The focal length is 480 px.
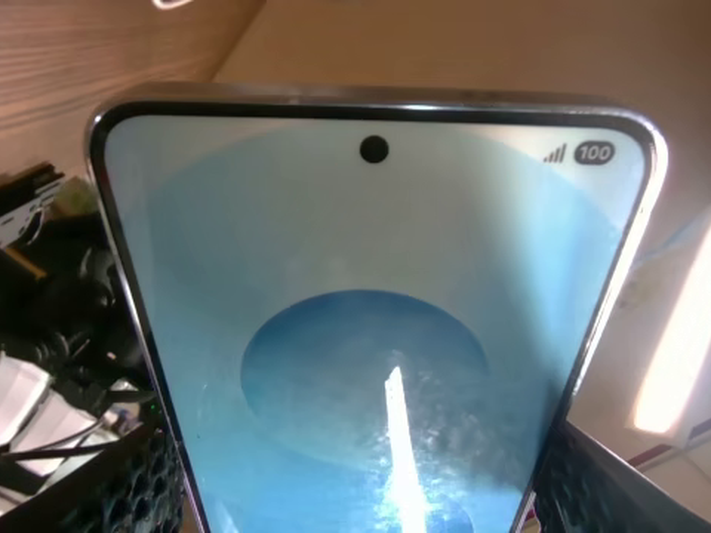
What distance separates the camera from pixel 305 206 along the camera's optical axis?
2.47 inches

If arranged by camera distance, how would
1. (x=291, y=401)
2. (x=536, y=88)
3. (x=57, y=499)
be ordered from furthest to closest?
(x=536, y=88) > (x=291, y=401) > (x=57, y=499)

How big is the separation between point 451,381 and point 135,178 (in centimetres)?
5.5

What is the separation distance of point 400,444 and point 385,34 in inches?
30.11

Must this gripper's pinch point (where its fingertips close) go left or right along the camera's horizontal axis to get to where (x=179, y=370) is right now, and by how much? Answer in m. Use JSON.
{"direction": "left", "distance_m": 0.029}

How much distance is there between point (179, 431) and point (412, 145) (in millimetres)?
63

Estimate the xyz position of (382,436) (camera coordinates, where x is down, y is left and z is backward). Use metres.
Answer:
(0.030, -0.005, -0.084)

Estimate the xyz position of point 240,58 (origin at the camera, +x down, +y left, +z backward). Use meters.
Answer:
(-0.347, 0.191, -0.801)

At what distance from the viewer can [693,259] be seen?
1.869 metres

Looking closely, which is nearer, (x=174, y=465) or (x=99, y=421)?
(x=174, y=465)

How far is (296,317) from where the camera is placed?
0.072 meters

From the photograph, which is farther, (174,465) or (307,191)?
(174,465)

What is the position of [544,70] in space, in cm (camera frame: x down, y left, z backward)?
(-30.1, -28.9, -72.8)

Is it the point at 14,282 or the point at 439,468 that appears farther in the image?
the point at 14,282

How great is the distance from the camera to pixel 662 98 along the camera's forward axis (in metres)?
0.724

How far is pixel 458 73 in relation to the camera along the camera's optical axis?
74.6cm

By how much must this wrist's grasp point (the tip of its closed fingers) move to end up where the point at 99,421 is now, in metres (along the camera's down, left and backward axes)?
(0.119, 0.253, -0.379)

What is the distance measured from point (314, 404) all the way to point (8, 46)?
38.7 centimetres

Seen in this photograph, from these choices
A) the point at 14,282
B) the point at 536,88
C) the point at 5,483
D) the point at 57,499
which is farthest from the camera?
the point at 536,88

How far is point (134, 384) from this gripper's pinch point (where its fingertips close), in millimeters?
408

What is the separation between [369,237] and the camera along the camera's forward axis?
6.5 centimetres

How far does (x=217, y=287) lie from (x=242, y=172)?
0.059 ft

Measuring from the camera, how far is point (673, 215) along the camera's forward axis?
800 millimetres

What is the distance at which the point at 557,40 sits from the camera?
70.9 centimetres

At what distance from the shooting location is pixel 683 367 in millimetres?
1652

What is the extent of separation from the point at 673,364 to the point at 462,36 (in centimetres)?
153.2

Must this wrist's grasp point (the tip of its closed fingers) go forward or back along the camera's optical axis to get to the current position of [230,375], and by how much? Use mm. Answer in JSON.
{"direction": "back", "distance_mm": 18}
